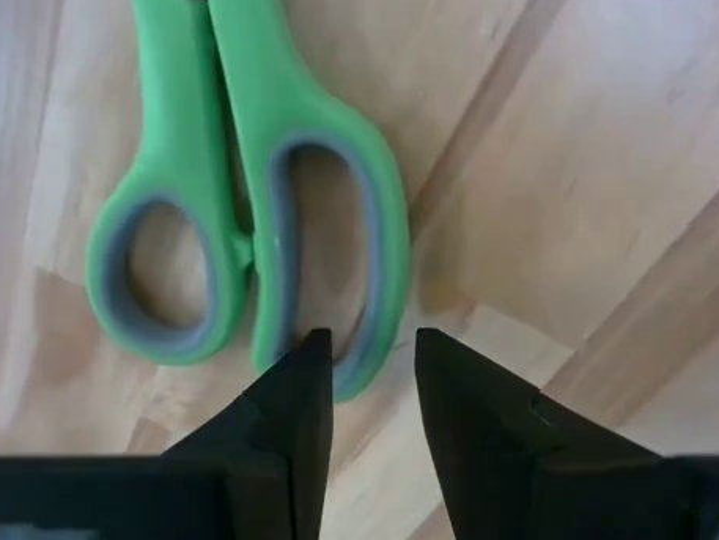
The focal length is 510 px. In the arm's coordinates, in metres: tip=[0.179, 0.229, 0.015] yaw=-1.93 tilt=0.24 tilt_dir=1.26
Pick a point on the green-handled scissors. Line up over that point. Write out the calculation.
Green-handled scissors: at (224, 25)
Going straight down, the gripper lands at: (375, 349)
Gap right in the picture ≈ -0.025 m
Gap up in the picture ≈ 0.063 m
Picture right, in the arm's axes = (cos(yaw), sin(yaw)) = (cos(-1.93), sin(-1.93)) = (-0.352, -0.936)
Picture up, in the arm's axes = (-sin(yaw), cos(yaw)) = (0.936, -0.352)
Move = gap right × picture right + gap up × picture up = -0.025 × (-0.352, -0.936) + 0.063 × (0.936, -0.352) = (0.068, 0.001) m
Goal = tip + move = (0.179, 0.229) + (0.068, 0.001) = (0.247, 0.230) m
Distance to move = √(0.068² + 0.001²) = 0.068 m
Lined up already (within 0.02 m)? 0.068 ≥ 0.02, so no
